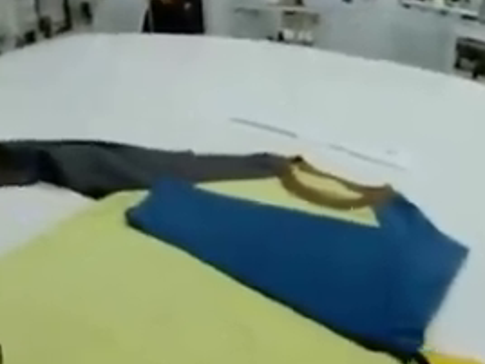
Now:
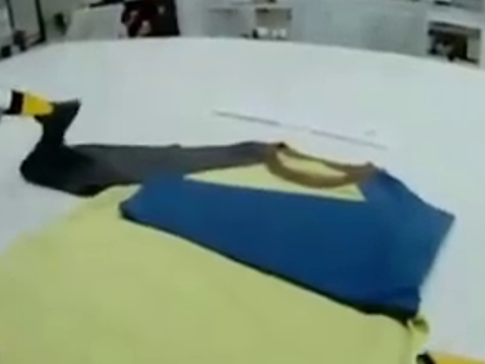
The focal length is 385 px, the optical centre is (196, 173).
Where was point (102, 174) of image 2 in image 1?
[109, 176]
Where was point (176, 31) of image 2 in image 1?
[201, 29]
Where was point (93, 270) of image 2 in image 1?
[92, 279]
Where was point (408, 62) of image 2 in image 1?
[431, 77]
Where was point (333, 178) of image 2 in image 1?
[348, 199]
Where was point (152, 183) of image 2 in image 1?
[161, 190]
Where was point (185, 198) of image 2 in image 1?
[194, 209]
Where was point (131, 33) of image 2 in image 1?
[155, 28]
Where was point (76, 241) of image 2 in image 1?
[79, 246]
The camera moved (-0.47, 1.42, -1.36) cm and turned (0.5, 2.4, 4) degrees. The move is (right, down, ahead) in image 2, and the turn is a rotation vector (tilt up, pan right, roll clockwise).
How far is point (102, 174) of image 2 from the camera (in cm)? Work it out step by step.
Match in image 1: (109, 176)
Lens distortion: small
Corrected for the turn = (109, 176) rotated by (-0.5, -2.4, -4) degrees = (92, 186)
Parallax in y = 186 - 174 = 12 px
Pixels from centre = 186 - 173 = 13 px
Depth = (focal length * move down - pixels from centre * move ahead) / parallax = (385 * 1.42 - 13 * (-1.36)) / 12 = (546.7 - (-17.68)) / 12 = 564.38 / 12 = 47.0 cm
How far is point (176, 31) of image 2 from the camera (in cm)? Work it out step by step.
Match in image 1: (201, 29)
Lens distortion: too large to triangulate
Depth by eye: about 280.0 cm
